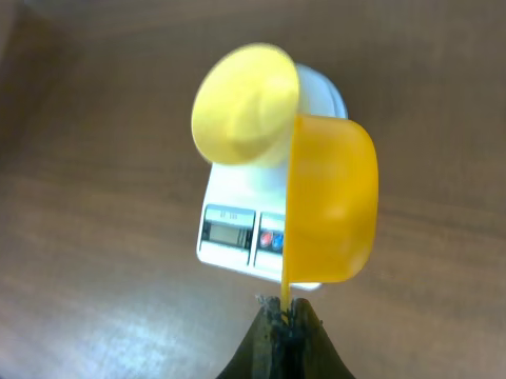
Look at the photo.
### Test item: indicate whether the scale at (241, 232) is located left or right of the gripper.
Left.

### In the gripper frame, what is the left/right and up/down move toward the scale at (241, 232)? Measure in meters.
Left 0.054m; down 0.120m.

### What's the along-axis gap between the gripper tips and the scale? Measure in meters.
0.237m.

